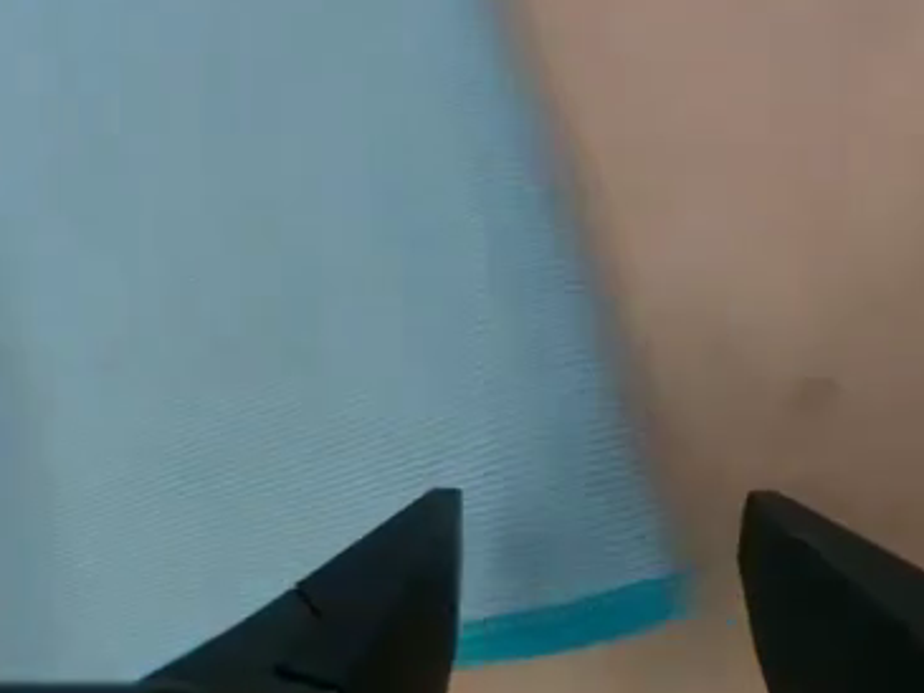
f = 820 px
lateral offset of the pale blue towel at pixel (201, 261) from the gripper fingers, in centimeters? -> left 7.3
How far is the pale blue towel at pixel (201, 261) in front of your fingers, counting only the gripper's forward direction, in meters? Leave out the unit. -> 0.057
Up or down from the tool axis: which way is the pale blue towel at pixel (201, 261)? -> up
